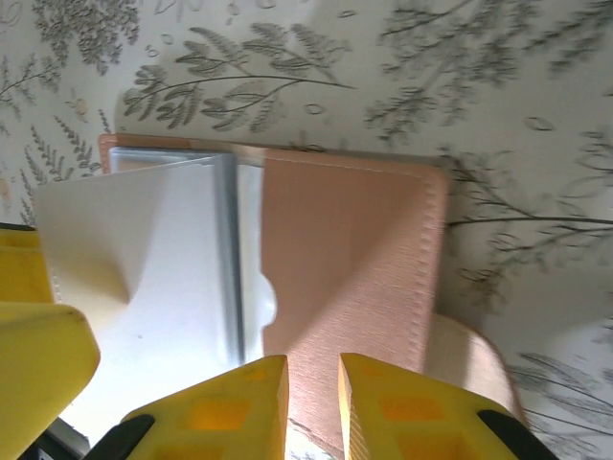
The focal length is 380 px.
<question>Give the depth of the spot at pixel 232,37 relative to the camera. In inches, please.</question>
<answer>5 in.</answer>
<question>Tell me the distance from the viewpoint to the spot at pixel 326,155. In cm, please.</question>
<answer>11 cm.</answer>
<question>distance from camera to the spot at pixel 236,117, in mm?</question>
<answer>133 mm.</answer>
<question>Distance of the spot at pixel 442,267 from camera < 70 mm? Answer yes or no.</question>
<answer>No.</answer>
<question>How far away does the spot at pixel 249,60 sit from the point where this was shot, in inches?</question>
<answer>5 in.</answer>
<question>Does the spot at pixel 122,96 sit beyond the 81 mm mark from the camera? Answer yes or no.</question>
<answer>Yes.</answer>
